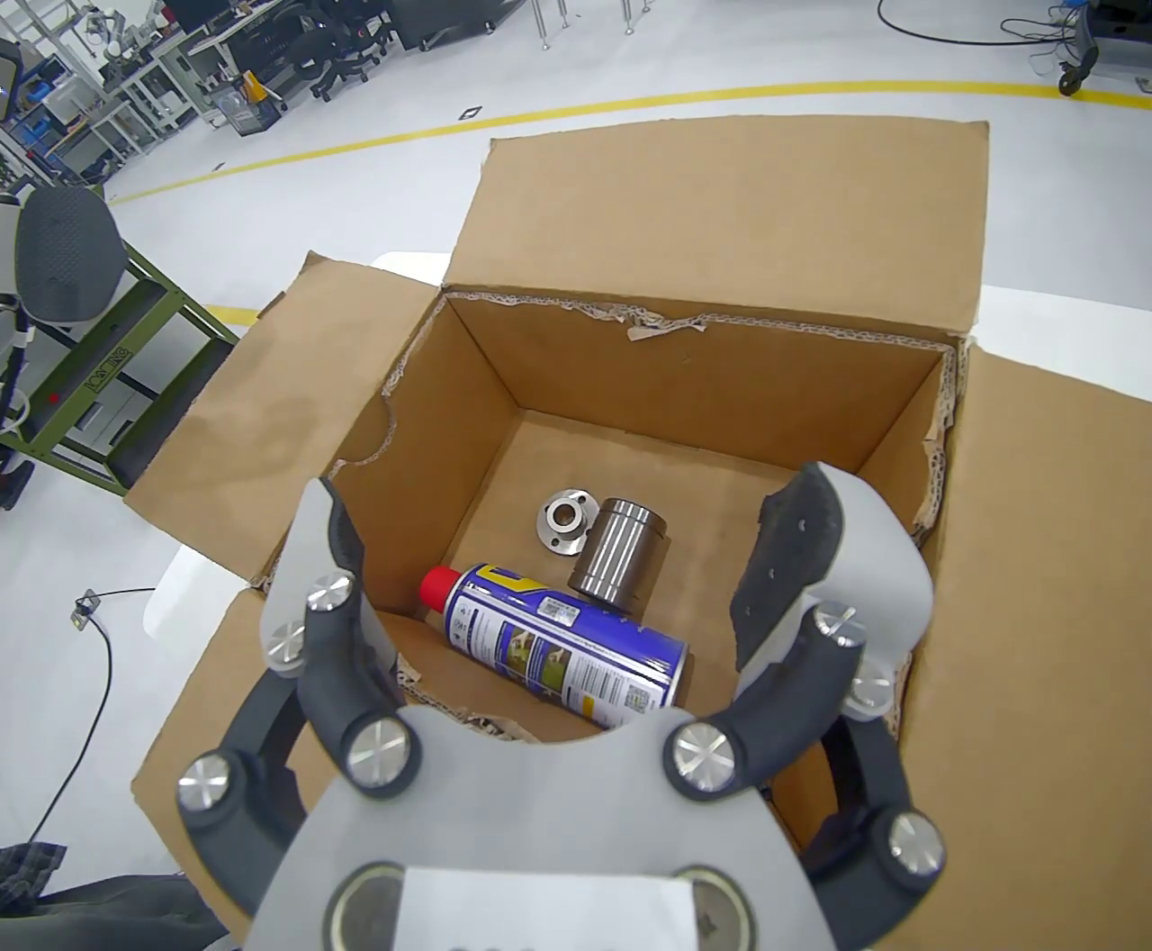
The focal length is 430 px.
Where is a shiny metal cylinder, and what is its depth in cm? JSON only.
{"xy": [617, 566], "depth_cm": 29.1}
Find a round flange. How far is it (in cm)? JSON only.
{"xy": [565, 520], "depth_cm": 36.1}
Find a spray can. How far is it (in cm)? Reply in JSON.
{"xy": [594, 662], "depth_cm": 25.3}
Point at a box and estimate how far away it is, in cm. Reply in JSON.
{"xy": [666, 315], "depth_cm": 24.2}
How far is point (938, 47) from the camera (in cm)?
146.0
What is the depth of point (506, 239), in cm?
29.0
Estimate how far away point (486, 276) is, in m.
0.289
